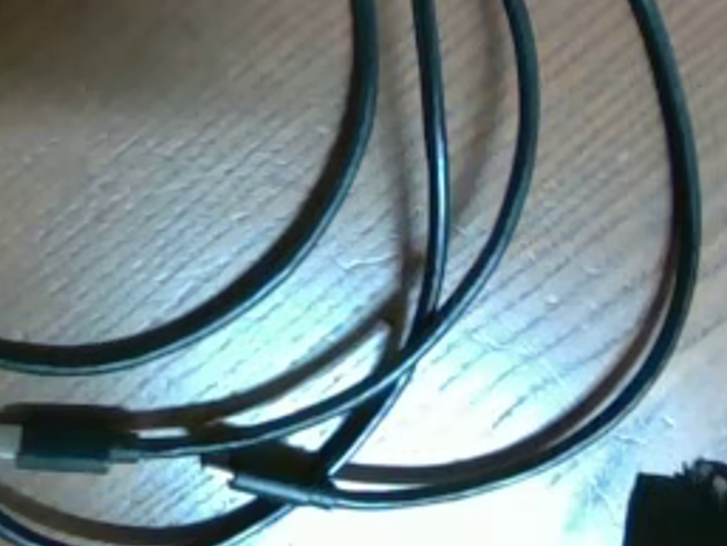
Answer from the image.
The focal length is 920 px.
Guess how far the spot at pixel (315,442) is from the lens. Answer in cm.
Maybe 22.0 centimetres.
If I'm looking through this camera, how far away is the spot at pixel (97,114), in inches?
The depth is 7.5 inches.
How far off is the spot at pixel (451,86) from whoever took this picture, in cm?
It's about 21.3 centimetres away.
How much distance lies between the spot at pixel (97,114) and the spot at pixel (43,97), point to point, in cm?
1.2 centimetres
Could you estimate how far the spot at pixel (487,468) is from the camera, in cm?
I'd estimate 23.6 centimetres.
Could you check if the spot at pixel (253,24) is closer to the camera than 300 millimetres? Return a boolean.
True
